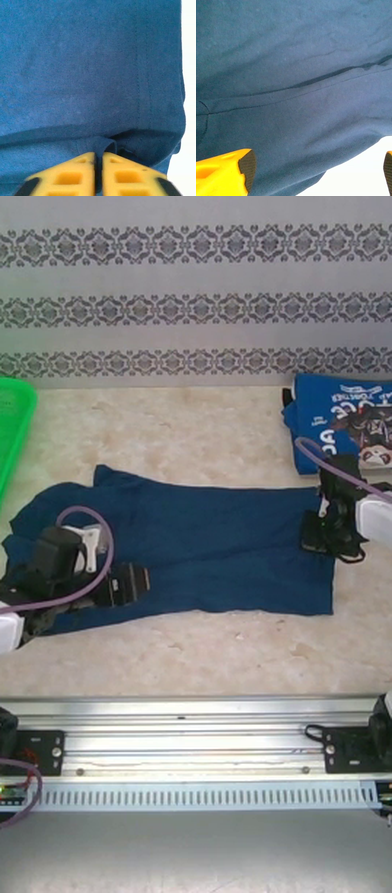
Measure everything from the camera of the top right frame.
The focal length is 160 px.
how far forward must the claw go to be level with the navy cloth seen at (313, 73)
0.111 m
